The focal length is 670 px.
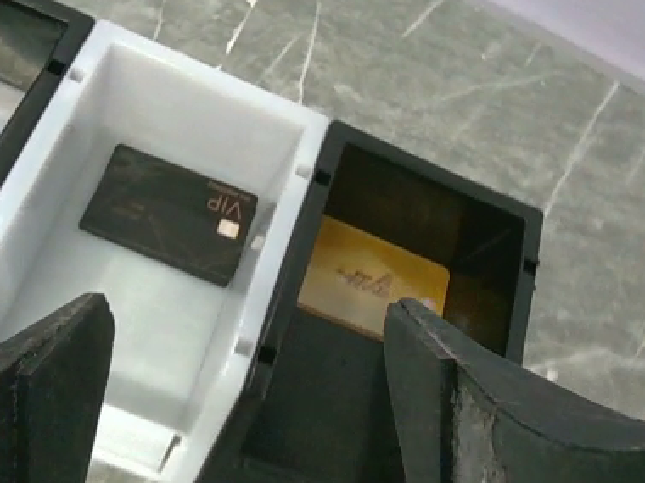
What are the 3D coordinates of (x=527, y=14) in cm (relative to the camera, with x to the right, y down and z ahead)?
(15.6, -17.4, 51.8)

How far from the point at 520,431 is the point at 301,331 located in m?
0.29

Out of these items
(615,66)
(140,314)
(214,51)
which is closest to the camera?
(140,314)

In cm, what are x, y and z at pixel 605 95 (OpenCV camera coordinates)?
(21.3, -11.1, 51.7)

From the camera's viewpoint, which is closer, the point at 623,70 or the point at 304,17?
the point at 304,17

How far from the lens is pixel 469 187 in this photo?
1.129 feet

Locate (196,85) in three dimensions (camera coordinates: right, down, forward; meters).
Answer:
(-0.061, -0.075, 0.315)

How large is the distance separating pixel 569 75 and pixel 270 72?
0.775 ft

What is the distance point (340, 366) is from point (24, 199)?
0.18 m

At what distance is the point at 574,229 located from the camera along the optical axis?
0.46m

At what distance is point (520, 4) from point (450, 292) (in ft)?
0.83

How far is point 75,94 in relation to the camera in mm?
288

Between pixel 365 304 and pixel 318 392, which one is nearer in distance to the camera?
pixel 318 392

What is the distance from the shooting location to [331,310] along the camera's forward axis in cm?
37.1

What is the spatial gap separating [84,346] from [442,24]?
426 millimetres

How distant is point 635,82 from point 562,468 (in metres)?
0.54

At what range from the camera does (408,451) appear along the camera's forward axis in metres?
0.13

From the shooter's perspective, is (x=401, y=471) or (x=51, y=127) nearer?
(x=51, y=127)

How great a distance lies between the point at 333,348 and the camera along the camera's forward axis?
1.197 feet

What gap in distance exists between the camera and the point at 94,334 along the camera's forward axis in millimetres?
135

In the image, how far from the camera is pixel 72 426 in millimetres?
118

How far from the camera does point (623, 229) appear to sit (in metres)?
0.47

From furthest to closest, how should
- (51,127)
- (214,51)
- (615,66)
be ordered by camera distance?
1. (615,66)
2. (214,51)
3. (51,127)
